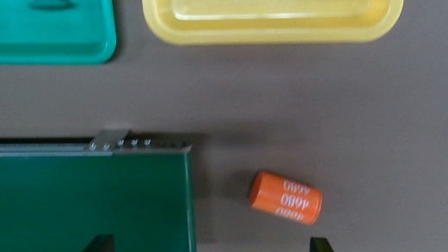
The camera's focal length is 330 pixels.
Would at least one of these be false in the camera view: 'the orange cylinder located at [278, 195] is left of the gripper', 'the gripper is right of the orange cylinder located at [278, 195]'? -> yes
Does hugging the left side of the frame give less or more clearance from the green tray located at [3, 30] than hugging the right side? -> less
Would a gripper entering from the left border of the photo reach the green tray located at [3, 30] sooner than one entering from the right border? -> yes
